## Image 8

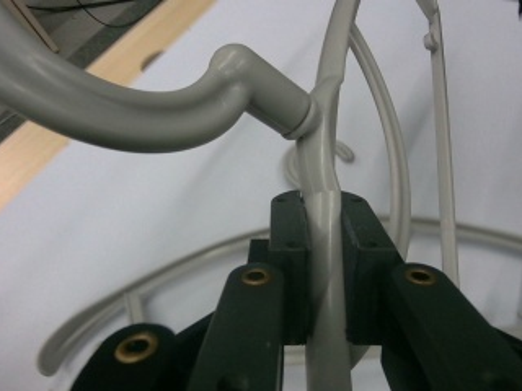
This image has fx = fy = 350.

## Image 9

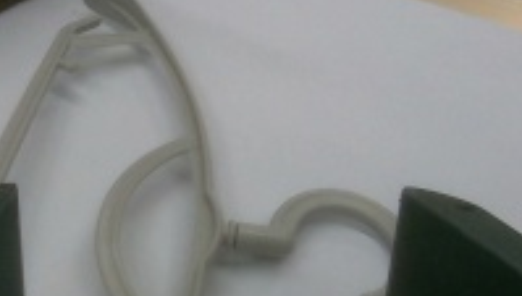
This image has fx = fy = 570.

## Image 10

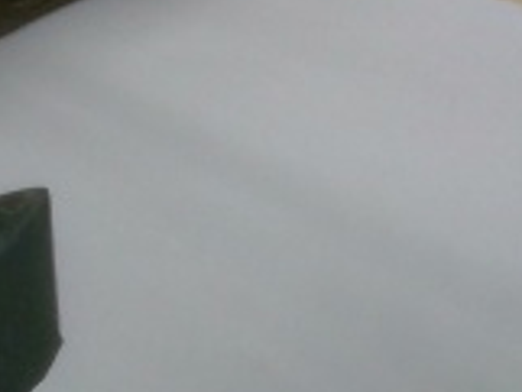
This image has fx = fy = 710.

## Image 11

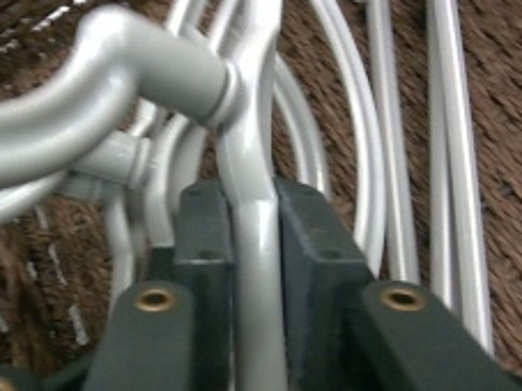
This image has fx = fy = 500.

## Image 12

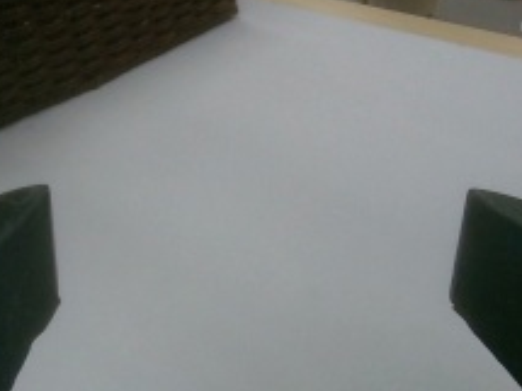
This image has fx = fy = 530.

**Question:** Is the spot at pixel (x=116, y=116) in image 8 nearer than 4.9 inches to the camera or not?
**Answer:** yes

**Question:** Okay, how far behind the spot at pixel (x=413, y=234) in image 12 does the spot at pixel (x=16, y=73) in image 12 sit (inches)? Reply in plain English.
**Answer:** 3.0 inches, approximately.

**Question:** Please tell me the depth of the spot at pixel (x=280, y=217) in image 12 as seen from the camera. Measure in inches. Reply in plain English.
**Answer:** Roughly 11.3 inches from the viewpoint.

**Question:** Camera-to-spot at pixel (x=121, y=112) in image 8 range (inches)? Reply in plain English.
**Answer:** Estimated at 2.6 inches.

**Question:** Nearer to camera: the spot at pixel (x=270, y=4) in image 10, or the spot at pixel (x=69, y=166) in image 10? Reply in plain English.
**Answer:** The spot at pixel (x=69, y=166) in image 10, by the look of it.

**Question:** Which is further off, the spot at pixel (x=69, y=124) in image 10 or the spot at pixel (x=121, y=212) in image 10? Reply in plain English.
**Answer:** The spot at pixel (x=69, y=124) in image 10 is more distant.

